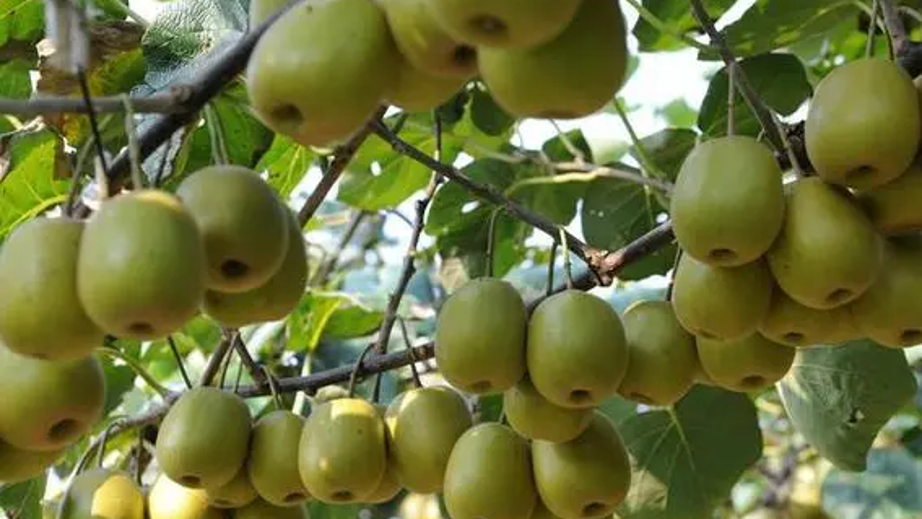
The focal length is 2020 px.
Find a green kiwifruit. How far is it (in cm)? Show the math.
Location: (565, 61)
Endpoints: (503, 108), (623, 15)
Size in pixels = sqrt((623 - 503)^2 + (108 - 15)^2) = 152 px
Physical size: about 5.1 cm
Depth = focal length * physical size / size in pixels = 2020 * 5.1 / 152 = 67.8 cm
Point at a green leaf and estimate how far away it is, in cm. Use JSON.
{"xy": [688, 459], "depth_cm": 111.8}
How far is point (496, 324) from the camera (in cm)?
84.2
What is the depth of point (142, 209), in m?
0.693
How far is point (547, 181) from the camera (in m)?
1.238
